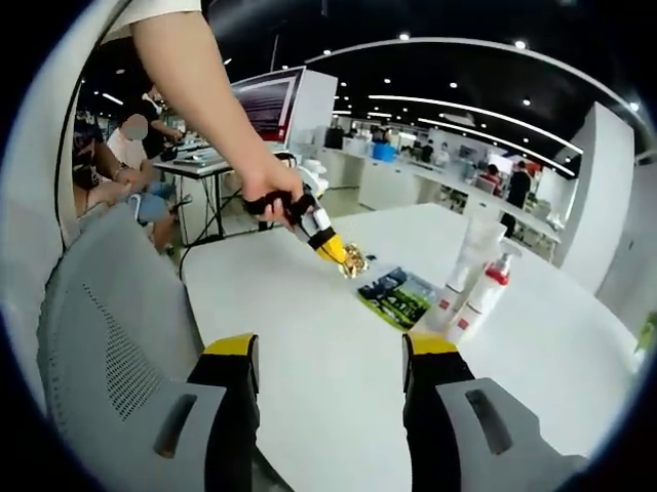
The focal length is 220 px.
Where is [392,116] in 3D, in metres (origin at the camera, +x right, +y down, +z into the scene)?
(1.692, -3.436, 5.034)

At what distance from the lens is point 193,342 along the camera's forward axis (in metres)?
0.226

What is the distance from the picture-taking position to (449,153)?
4810mm

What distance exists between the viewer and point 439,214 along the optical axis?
90.2cm

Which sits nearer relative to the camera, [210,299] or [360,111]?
[210,299]

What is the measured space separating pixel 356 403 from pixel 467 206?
2.394m

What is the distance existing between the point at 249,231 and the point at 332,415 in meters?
2.018

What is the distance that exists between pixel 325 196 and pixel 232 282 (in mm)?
3320

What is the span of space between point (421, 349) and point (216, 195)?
167.5 cm

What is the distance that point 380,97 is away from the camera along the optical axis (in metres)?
4.710

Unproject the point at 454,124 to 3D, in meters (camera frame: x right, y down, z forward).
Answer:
(3.464, -3.304, 4.707)

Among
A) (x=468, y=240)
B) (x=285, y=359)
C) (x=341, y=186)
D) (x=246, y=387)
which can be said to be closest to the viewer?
(x=246, y=387)

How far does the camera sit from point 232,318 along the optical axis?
0.901ft

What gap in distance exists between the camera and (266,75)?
481mm

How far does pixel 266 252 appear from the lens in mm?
440

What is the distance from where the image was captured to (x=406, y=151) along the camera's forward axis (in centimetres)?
512.2

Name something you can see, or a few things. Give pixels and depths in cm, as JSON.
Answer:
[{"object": "green packet", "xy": [398, 297], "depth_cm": 36.0}, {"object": "thin gold sachet", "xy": [355, 261], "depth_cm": 37.1}, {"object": "table", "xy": [308, 338], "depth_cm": 26.7}]

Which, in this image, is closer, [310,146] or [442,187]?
[442,187]
